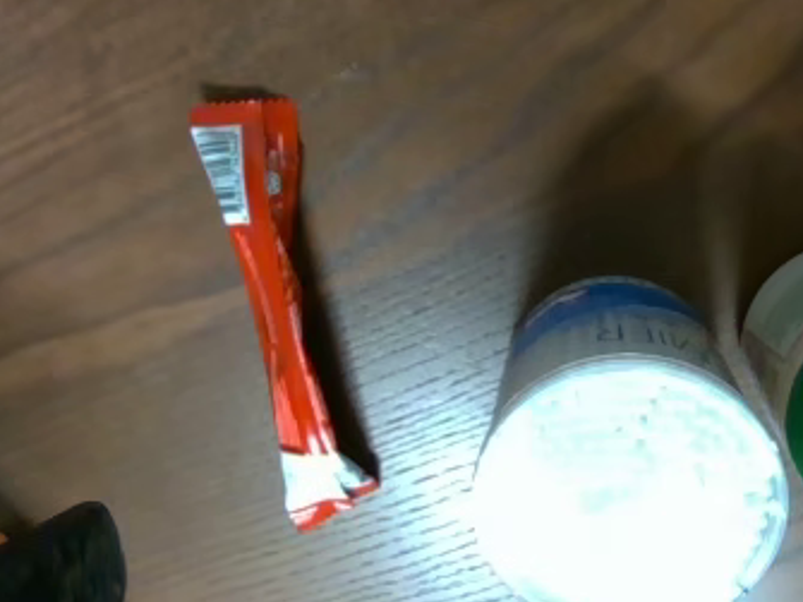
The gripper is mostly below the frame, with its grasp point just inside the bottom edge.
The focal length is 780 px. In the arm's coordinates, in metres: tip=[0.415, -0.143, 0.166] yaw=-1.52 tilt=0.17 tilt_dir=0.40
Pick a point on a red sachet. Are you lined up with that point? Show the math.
Red sachet: pixel (250, 128)
Going straight down, the gripper lands at: (539, 258)
Offset right in the picture ≈ -0.093 m
Offset up in the picture ≈ 0.043 m
Picture right, in the arm's axes = (cos(yaw), sin(yaw)) = (cos(-1.52), sin(-1.52)) = (0.051, -0.999)
Picture up, in the arm's axes = (-sin(yaw), cos(yaw)) = (0.999, 0.051)
Move = offset right × picture right + offset up × picture up = -0.093 × (0.051, -0.999) + 0.043 × (0.999, 0.051) = (0.038, 0.095) m
Goal = tip + move = (0.415, -0.143) + (0.038, 0.095) = (0.453, -0.048) m
Distance to move = √(0.038² + 0.095²) = 0.102 m
Lined up (within 0.02 m)? 0.102 ≥ 0.02, so no
